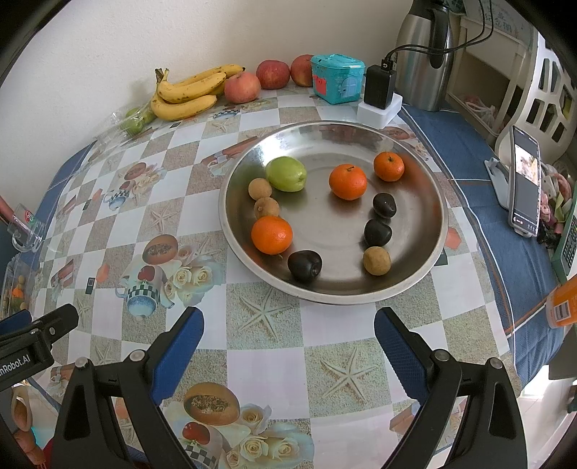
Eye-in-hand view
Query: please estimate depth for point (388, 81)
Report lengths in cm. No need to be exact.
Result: 22 cm
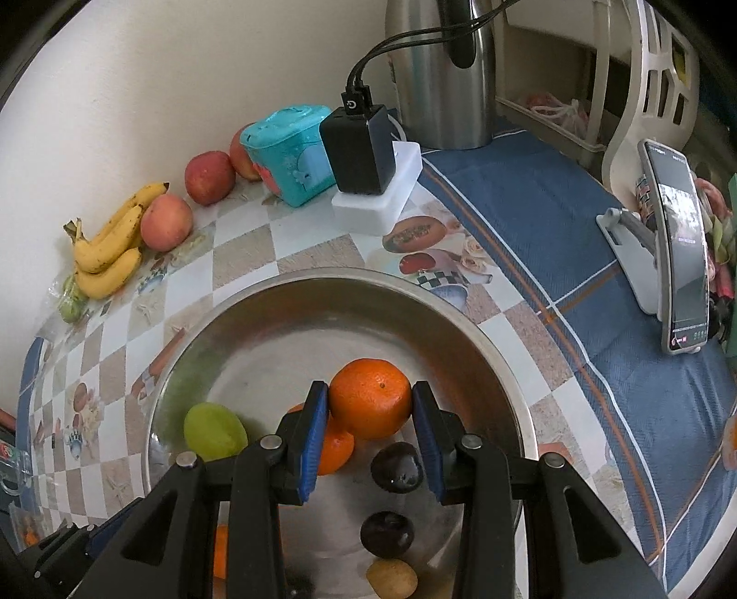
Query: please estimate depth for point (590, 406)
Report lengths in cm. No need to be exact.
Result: 13 cm
